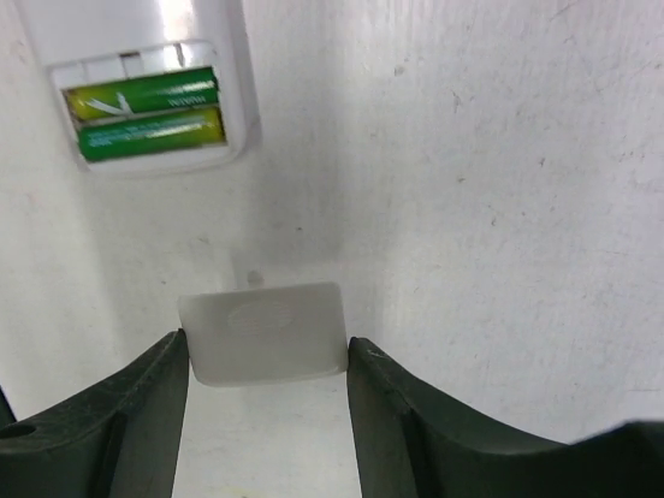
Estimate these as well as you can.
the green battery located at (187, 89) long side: 4.4 cm.
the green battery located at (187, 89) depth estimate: 13.0 cm.
